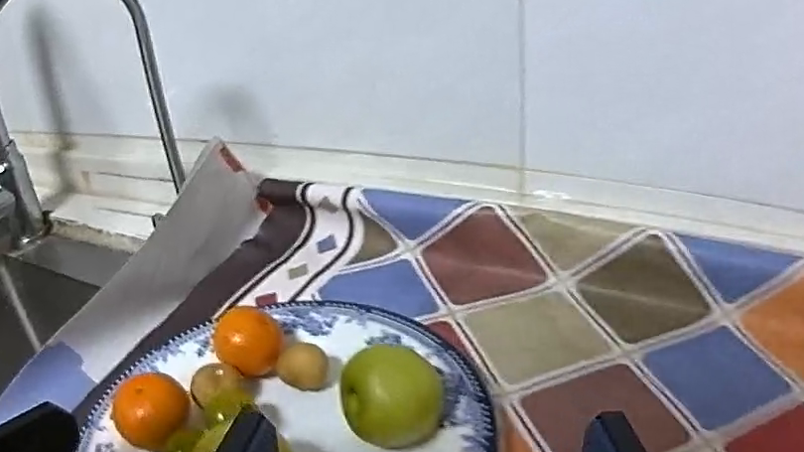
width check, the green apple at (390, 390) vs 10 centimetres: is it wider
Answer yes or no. No.
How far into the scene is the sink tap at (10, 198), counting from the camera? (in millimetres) 506 millimetres.
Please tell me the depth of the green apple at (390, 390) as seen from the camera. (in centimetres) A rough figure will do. 27 centimetres.
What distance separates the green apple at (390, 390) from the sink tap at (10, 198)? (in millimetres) 481 millimetres.
